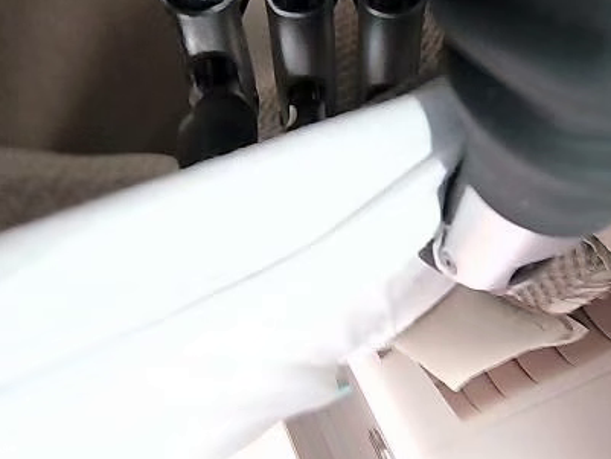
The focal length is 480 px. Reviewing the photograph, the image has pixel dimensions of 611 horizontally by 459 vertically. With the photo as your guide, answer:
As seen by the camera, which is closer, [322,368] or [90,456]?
[90,456]

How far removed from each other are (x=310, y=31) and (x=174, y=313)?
0.260ft

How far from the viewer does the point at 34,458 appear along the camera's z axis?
0.106m

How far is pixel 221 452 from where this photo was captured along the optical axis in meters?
0.160

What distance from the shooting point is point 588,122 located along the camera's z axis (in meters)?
0.070

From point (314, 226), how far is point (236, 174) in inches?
0.98

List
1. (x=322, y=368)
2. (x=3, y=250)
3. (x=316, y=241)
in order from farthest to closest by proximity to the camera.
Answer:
(x=322, y=368)
(x=316, y=241)
(x=3, y=250)

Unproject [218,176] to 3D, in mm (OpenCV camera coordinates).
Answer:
(-16, -10, 88)

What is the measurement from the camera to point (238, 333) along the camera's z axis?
118 mm

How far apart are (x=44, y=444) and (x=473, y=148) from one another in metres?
0.108

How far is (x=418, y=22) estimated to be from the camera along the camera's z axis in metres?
0.120

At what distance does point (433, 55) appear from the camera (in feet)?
0.625

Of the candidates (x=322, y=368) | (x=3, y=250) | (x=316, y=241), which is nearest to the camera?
(x=3, y=250)

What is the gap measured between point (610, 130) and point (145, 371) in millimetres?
100

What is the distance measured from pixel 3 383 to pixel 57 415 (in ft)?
0.056

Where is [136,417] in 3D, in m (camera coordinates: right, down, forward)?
(-0.041, 0.045, 0.117)

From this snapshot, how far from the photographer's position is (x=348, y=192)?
0.106m

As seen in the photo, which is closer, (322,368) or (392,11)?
(392,11)

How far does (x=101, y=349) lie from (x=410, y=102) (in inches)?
3.17

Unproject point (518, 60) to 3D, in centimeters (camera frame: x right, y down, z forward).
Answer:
(3.0, -2.4, 6.7)

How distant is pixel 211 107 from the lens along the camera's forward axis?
0.414 ft

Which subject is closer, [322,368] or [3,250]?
[3,250]

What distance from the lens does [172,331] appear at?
104 mm
